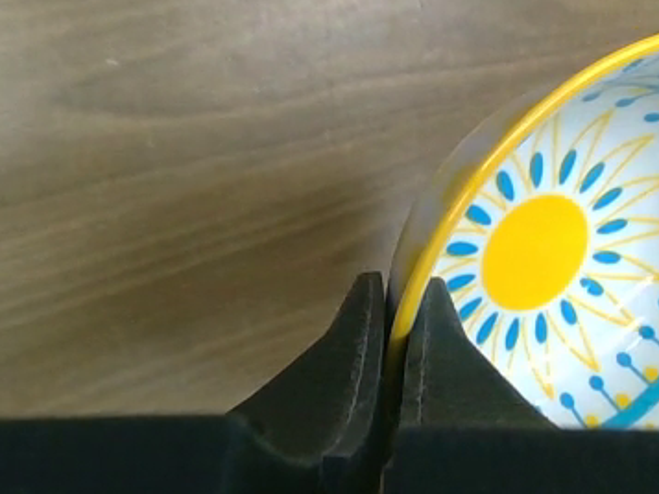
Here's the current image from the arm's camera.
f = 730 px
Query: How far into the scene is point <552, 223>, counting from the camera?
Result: 0.167 m.
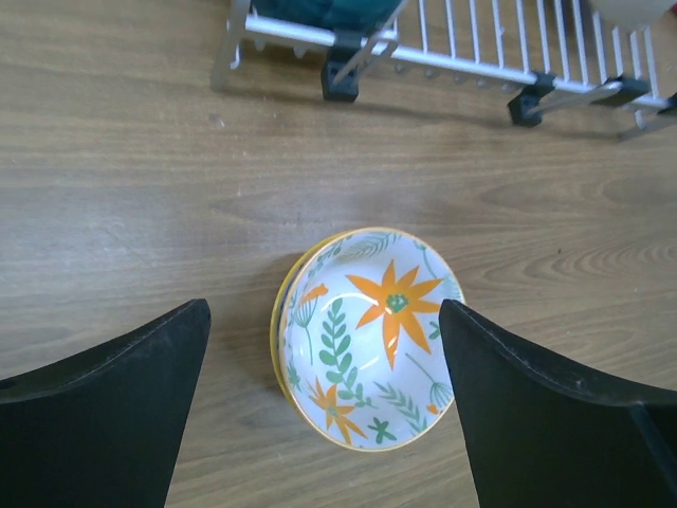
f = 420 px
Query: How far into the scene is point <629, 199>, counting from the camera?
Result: 0.429 m.
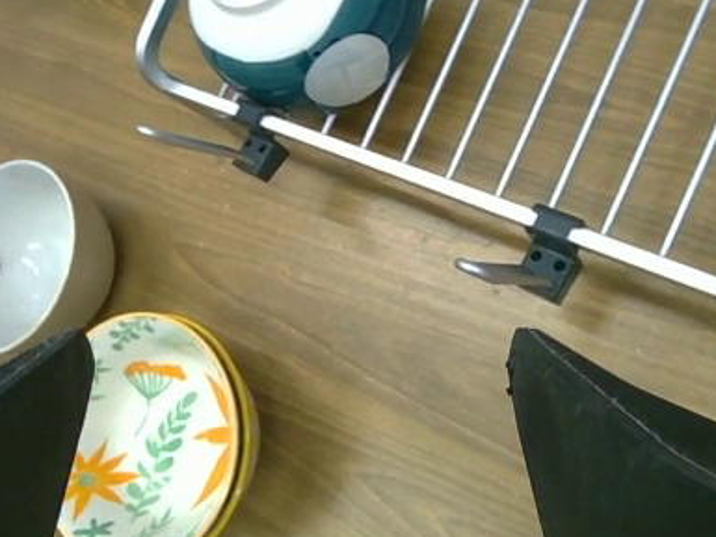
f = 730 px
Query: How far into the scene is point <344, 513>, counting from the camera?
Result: 0.363 m.
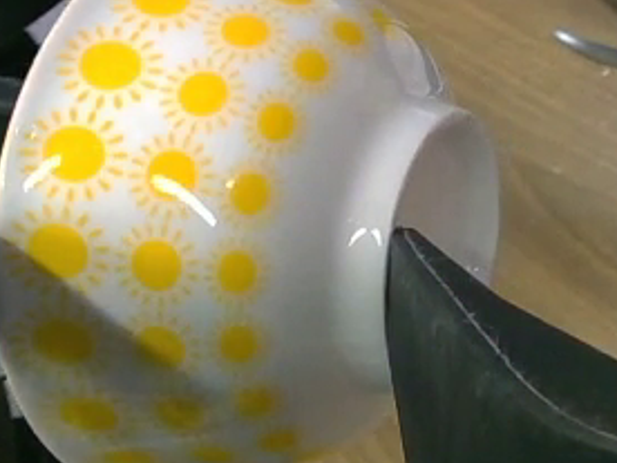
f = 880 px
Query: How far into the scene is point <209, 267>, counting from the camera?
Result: 0.137 m.
